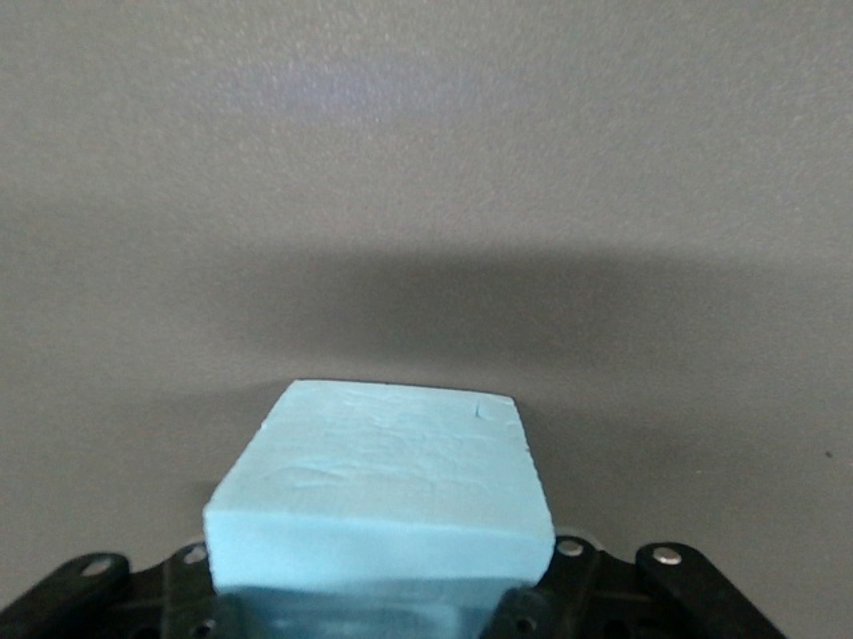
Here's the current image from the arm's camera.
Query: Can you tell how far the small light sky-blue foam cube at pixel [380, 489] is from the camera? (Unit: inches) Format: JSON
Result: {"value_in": 3.9}
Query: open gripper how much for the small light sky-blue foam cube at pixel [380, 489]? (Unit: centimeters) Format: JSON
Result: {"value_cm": 6.2}
